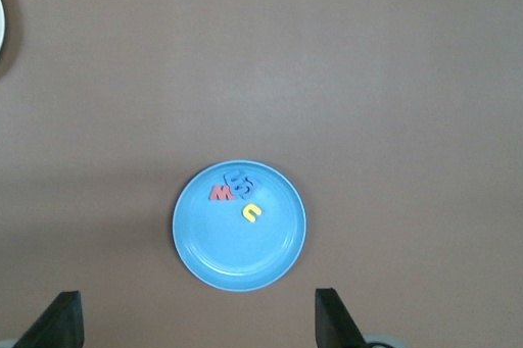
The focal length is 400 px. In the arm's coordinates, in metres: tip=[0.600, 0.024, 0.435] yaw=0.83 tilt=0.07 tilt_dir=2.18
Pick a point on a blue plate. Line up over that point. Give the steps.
Blue plate: pixel (238, 213)
Where the gripper would land: (212, 177)
Error right in the image ~ 0.039 m
Error up in the image ~ -0.056 m
Image right, in the arm's axes = (cos(yaw), sin(yaw)) = (cos(0.83), sin(0.83)) = (0.675, 0.738)
Image up, in the arm's axes = (-sin(yaw), cos(yaw)) = (-0.738, 0.675)
Move = error right * image right + error up * image up = 0.039 * (0.675, 0.738) + (-0.056) * (-0.738, 0.675) = (0.068, -0.009) m
Target = tip + move = (0.600, 0.024) + (0.068, -0.009) = (0.668, 0.015) m
Distance to move = sqrt(0.068**2 + (-0.009)**2) = 0.069 m
Lined up before moving (within 0.02 m)? 0.069 >= 0.02, so no
